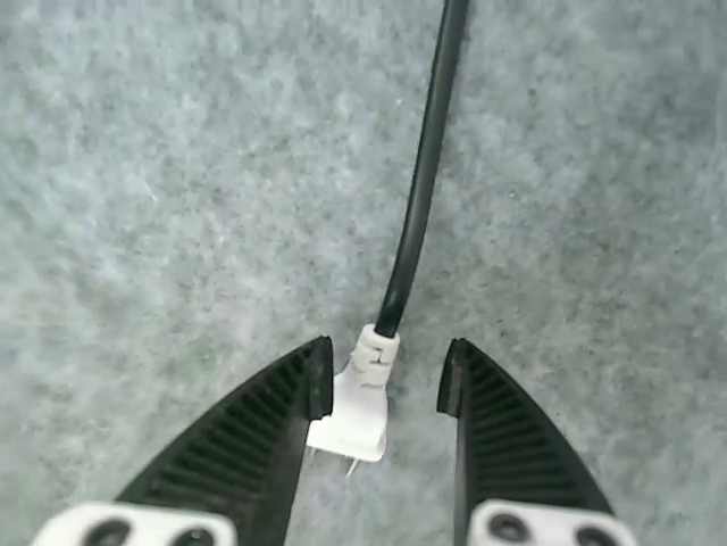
**Estimate depth: point (227, 355). A rough figure will do. Write numbers in words.**
fourteen centimetres

**how far away is the grey mat near (172, 172) from the camera in this shot
A rough figure will do. Write numbers in words.**
thirteen centimetres

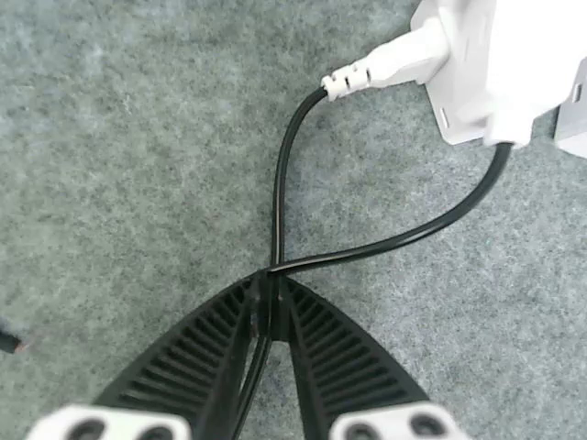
**Estimate depth: point (567, 247). A rough figure will do. Write numbers in words.**
sixteen centimetres

**how far away is point (100, 417) from the camera in this shot
A rough figure will do. Write numbers in words.**
seven centimetres

